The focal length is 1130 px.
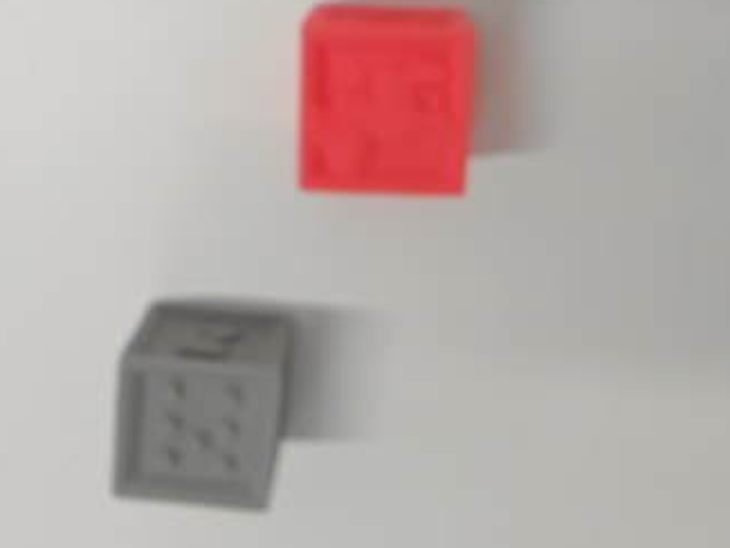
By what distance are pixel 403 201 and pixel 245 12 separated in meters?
0.088

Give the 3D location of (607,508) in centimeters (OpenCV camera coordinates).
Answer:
(9.6, 9.3, 45.4)

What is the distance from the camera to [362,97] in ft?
1.173

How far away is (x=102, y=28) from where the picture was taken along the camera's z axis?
0.403 meters

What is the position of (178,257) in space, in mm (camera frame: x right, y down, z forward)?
(-70, -6, 428)

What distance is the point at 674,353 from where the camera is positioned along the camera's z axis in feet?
1.422

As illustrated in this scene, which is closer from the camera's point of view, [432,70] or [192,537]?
[432,70]

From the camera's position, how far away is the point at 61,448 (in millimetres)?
453

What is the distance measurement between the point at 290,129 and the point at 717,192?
158 millimetres

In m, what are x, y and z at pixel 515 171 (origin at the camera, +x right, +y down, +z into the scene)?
(0.055, -0.037, 0.414)

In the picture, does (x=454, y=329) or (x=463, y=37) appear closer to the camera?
(x=463, y=37)

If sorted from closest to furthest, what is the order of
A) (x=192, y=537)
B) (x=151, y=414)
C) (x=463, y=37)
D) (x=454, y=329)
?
(x=463, y=37), (x=151, y=414), (x=454, y=329), (x=192, y=537)

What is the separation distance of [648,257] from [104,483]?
0.754 ft

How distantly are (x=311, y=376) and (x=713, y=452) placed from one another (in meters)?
0.160

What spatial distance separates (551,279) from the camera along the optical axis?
0.426 m

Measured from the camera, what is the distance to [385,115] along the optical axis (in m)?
0.359

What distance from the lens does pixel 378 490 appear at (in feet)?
1.491

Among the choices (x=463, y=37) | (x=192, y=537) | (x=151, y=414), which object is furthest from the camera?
(x=192, y=537)

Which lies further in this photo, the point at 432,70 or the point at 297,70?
the point at 297,70

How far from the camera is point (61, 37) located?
15.92 inches

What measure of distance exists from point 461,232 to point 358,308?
0.049 meters

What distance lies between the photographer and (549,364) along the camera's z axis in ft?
1.432

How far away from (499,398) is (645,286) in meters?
0.071
